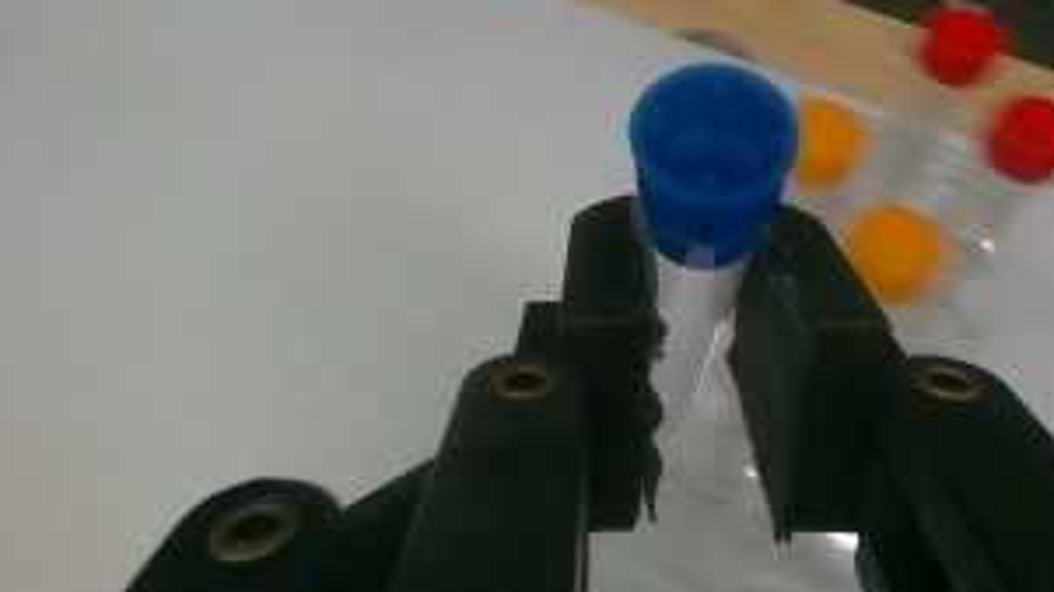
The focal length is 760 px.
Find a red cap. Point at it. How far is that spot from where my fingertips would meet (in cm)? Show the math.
Where the fingertips would meet: at (675, 268), depth ≈ 11.2 cm
Red cap: at (1034, 131), depth ≈ 17.8 cm
Ahead = object depth − fingertip depth = 17.8 − 11.2 = 6.6 cm
Right of the fingertips ≈ 9.0 cm
Down from the fingertips ≈ -2.8 cm
Total distance = √(ahead² + right² + down²) = √(6.6² + 9.0² + (-2.8)²) = 11.5 cm
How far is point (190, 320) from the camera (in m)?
0.273
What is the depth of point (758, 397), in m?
0.090
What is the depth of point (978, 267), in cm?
31.1
